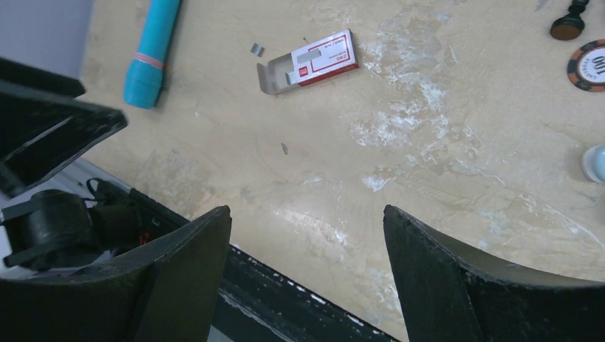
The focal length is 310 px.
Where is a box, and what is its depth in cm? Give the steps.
Position in the image: (322, 60)
Edge pixels: (259, 80), (352, 48)
Size in the image = sqrt((352 - 259)^2 + (80 - 48)^2) = 98 px
Actual size: about 11.1 cm
Depth = focal length * actual size / size in the image = 310 * 11.1 / 98 = 35.1 cm
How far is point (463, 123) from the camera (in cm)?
27.9
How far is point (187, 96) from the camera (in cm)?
42.6
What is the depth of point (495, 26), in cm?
26.7
